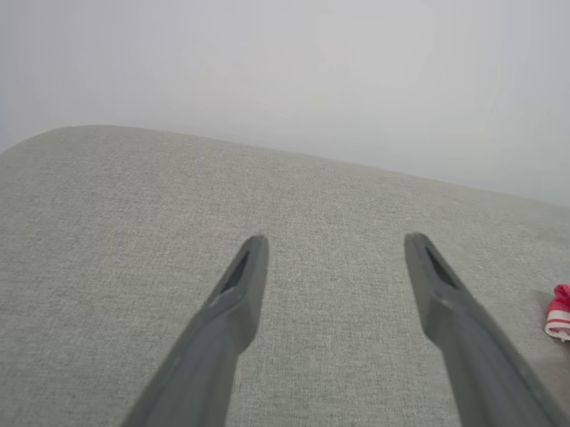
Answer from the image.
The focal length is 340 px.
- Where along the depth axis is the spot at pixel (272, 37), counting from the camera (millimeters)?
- About 487 mm
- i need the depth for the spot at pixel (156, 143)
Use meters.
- About 0.410 m
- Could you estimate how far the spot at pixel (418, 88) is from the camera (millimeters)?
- About 518 mm
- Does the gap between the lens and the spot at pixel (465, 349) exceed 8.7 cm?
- No
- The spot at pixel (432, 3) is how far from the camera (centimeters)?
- About 44.3 cm
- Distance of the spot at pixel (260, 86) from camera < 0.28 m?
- No
